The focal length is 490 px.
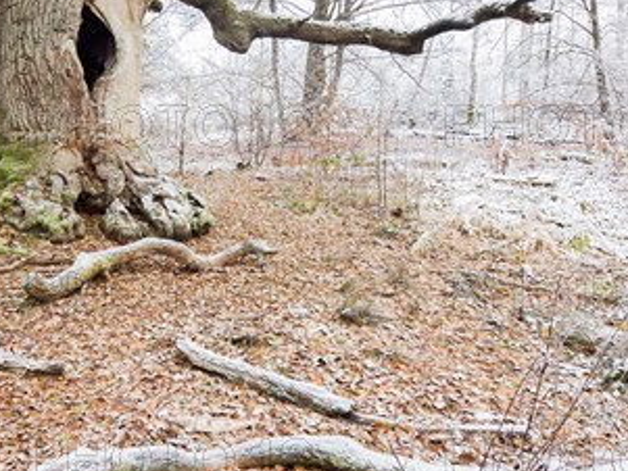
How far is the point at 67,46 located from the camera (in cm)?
445

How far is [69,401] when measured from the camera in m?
2.59

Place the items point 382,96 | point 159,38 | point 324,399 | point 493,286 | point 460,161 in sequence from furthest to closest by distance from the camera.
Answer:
point 159,38 → point 460,161 → point 382,96 → point 493,286 → point 324,399

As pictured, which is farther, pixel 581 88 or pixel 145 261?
pixel 581 88

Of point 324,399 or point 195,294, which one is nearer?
point 324,399

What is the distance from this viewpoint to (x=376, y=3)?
982 cm

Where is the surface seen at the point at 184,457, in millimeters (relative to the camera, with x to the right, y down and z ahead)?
(-602, 990, 2244)

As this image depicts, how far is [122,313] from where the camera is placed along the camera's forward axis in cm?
365

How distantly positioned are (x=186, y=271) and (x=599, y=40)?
13.2 m

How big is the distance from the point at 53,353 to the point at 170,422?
1083 millimetres

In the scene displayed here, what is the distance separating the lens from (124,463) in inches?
85.0

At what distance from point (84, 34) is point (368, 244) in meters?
4.24

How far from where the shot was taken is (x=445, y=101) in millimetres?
19454

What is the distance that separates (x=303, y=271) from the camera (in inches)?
195

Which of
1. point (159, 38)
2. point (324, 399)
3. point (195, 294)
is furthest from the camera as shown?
point (159, 38)

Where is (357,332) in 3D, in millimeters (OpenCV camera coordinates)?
(279, 694, 3807)

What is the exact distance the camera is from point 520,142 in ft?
43.6

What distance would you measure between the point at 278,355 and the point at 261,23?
183 inches

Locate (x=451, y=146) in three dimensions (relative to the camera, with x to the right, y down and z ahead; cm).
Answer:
(336, -233, 1302)

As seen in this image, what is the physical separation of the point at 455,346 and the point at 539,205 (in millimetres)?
4225

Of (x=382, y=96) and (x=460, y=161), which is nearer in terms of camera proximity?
(x=382, y=96)

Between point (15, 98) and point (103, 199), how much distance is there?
1349 mm

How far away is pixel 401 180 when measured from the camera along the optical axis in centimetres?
854
